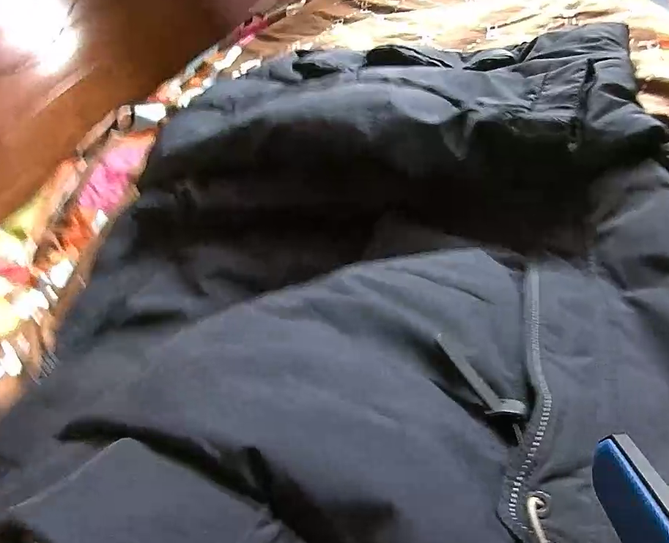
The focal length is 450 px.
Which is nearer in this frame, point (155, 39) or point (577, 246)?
point (577, 246)

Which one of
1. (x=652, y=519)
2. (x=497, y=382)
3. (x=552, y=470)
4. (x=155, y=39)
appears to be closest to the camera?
(x=652, y=519)

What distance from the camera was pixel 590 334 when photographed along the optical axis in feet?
0.573

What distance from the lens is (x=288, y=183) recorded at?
0.345 meters

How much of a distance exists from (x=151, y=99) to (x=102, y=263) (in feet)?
2.463

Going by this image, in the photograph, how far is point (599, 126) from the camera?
0.836 ft

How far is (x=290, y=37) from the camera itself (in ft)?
3.026

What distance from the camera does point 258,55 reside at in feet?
2.979

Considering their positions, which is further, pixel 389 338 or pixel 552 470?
pixel 389 338

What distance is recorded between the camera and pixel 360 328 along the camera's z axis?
0.572ft

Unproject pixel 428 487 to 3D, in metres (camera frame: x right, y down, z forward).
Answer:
(0.028, 0.067, 0.126)

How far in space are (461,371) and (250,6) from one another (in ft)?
5.195

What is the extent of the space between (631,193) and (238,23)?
156.3 cm

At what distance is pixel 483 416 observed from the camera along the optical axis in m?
0.154

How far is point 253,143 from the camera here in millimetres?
351

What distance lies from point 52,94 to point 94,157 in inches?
14.33

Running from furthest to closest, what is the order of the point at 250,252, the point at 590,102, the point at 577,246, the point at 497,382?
the point at 250,252 → the point at 590,102 → the point at 577,246 → the point at 497,382

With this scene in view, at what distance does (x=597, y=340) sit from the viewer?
17.2 cm

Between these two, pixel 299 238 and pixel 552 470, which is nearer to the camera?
pixel 552 470

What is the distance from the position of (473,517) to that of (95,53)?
1.330m

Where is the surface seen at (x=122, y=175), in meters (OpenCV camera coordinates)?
(-0.378, -0.172, 0.725)

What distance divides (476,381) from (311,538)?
83mm

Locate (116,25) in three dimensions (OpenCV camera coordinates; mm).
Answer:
(-651, -713, 1058)
